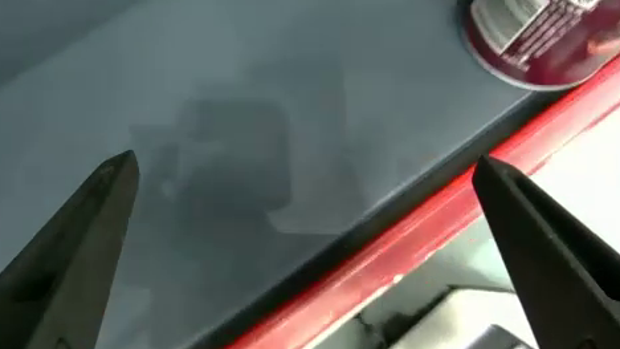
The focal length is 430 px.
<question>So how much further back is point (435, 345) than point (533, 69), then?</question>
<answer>669 millimetres</answer>
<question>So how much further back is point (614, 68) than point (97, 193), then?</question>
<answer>99 millimetres</answer>
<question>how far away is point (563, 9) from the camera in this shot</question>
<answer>157 millimetres</answer>
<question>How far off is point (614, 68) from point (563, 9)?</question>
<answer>63 millimetres</answer>
